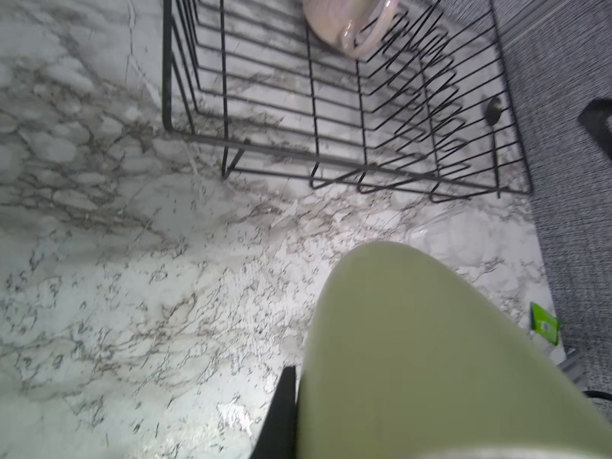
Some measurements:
[request] In terms of distance from the camera, does pixel (209, 57) exceed pixel (78, 425)? Format: JSON
[reply] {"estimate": true}
[request] Find which of pixel (486, 202) and pixel (228, 35) lies farther from the camera. Format: JSON
[reply] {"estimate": "pixel (486, 202)"}
[request] Given pixel (135, 271) and pixel (235, 178), return the one farther from the camera. Format: JSON
[reply] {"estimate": "pixel (235, 178)"}
[request] Estimate the distance between the camera and pixel (45, 103). In cm, please. Format: JSON
[reply] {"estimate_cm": 21.5}
[request] How far off is pixel (228, 35) from pixel (486, 202) in cm? Format: JSON
[reply] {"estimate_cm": 51.1}
